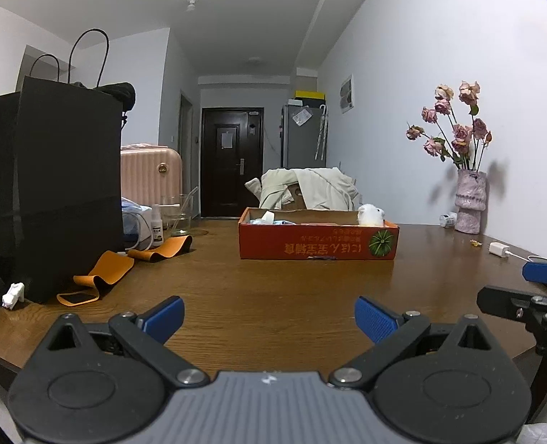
Which of these is closer to the viewer: the red cardboard box @ [318, 240] or the tall black paper bag @ [56, 194]?
the tall black paper bag
I'd like the distance from the camera to pixel [298, 60]. Measure in mm.
approximately 3420mm
How far from the camera would you say the white plush toy @ [371, 215] is? Measure in mm.
approximately 567mm
Check if pixel [223, 228] is closer to camera than the spray bottle @ [157, 226].
nope
Depth of pixel [202, 9] from the viewer? Measure in mm.
approximately 2142mm
Can you estimate how far the tall black paper bag @ [56, 194] is from the red cardboard box @ [318, 240]? Measure in mm.
approximately 470mm
